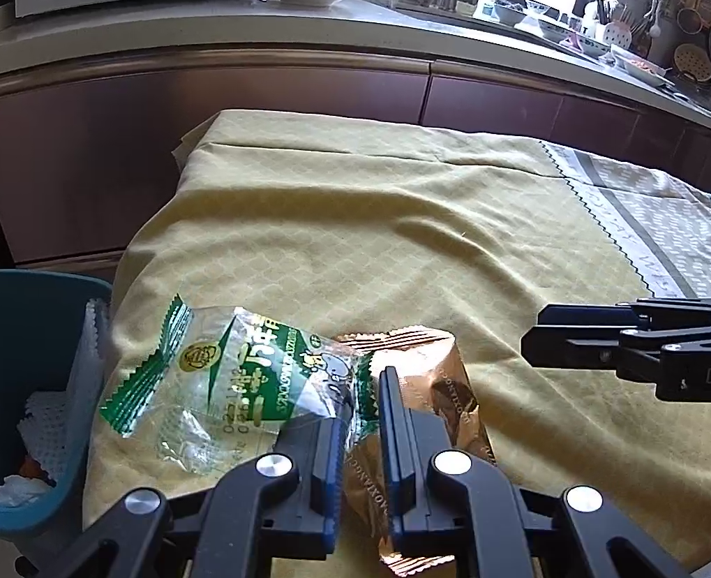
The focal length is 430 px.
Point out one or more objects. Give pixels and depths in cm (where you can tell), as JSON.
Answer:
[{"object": "brown snack wrapper", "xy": [435, 378]}, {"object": "counter", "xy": [285, 24], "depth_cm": 49.1}, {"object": "yellow tablecloth", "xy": [355, 240], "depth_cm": 27.1}, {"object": "clear green-printed wrapper", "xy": [229, 380]}]

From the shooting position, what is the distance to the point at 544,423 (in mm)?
184

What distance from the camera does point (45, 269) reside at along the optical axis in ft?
1.940

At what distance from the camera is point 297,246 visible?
0.257 m

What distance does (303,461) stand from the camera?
0.086 m

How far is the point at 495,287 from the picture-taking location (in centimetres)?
25.9

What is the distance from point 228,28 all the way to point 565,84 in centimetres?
65.7

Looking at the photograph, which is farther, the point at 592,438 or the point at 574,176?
the point at 574,176

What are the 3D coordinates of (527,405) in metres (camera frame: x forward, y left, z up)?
(0.191, -0.083, -0.057)

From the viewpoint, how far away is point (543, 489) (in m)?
0.162

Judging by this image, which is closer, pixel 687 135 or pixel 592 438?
pixel 592 438

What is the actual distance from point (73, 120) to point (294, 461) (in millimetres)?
595

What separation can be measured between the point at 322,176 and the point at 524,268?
0.165 meters

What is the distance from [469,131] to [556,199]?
40.3cm

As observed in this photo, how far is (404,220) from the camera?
11.39 inches

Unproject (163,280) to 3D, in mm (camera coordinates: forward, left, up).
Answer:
(216, 103, 4)

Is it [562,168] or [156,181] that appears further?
[156,181]

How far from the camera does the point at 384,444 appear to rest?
0.092 meters
